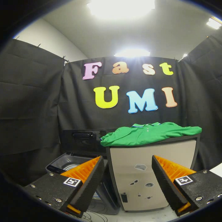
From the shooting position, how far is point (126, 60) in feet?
4.252

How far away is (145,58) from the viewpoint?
4.161 ft

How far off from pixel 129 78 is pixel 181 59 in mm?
902

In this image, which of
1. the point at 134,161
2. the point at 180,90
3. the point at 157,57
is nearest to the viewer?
the point at 134,161

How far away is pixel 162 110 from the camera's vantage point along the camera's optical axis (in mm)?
1057

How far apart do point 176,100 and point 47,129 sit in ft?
5.079

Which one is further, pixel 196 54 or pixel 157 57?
pixel 157 57

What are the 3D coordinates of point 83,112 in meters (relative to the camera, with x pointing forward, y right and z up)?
(1.192, -0.339, -0.013)

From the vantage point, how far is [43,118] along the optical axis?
0.932 m

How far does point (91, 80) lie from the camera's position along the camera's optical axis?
4.214 ft

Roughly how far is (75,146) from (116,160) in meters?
0.433

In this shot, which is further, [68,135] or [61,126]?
[61,126]

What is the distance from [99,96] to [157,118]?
762 millimetres

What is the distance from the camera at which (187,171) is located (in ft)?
0.219

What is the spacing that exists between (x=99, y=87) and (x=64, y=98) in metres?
0.478

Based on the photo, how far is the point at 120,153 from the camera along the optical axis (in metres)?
0.356

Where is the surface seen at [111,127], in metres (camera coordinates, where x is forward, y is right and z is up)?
(1.143, -0.002, -0.215)

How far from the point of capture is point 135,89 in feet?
3.884

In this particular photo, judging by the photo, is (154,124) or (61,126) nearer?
(154,124)

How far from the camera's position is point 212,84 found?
59.4 centimetres

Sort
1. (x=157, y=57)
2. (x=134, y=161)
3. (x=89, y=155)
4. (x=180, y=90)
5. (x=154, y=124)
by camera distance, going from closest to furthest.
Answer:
1. (x=134, y=161)
2. (x=154, y=124)
3. (x=89, y=155)
4. (x=180, y=90)
5. (x=157, y=57)

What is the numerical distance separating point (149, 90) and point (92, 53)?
7.876 feet

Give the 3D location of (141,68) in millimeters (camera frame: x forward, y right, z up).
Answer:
(1228, 389, 674)
